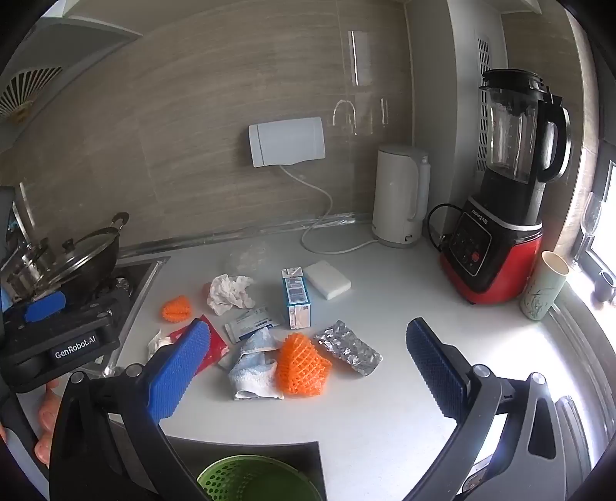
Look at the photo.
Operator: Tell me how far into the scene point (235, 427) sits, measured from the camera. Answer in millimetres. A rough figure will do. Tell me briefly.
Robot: Measured from the camera, point (235, 427) is 274 mm away.
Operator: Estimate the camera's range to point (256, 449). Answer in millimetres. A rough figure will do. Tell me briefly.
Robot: The z-distance from the camera to point (256, 449) is 247 mm.
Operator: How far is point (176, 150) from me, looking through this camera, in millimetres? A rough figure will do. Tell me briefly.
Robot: The photo places point (176, 150) at a depth of 553 mm.
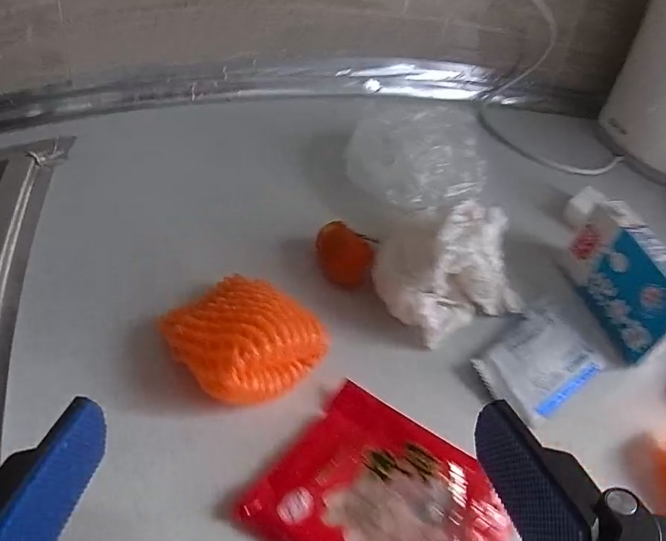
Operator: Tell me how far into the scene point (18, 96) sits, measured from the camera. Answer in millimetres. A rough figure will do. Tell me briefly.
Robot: Measured from the camera, point (18, 96) is 356 mm away.
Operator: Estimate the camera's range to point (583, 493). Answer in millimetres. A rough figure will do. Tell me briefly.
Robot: The z-distance from the camera to point (583, 493) is 69 mm.
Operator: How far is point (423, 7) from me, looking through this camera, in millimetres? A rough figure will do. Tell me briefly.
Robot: The photo places point (423, 7) at a depth of 430 mm.
